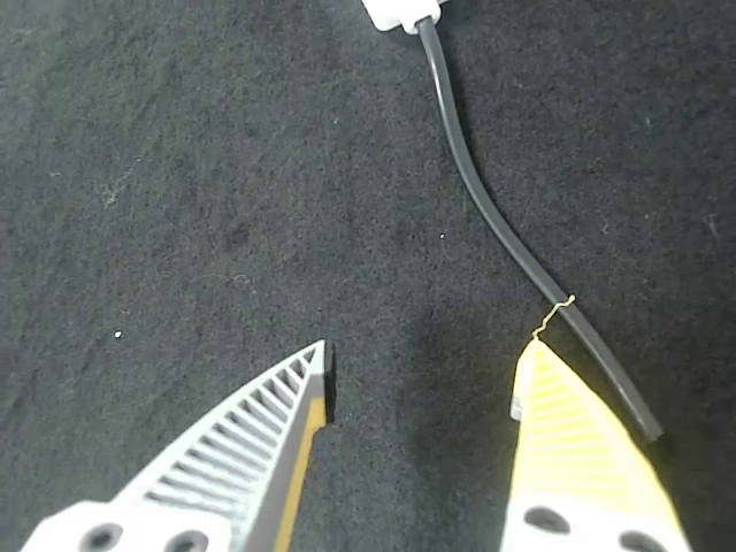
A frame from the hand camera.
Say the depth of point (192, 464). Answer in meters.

About 0.090 m.

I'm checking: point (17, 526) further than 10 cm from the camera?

yes

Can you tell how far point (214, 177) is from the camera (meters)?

0.187 m from the camera.

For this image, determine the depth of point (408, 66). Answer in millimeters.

About 171 mm from the camera.

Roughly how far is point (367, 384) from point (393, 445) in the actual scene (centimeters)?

1.9 cm or so.

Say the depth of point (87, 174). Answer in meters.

0.206 m or so.

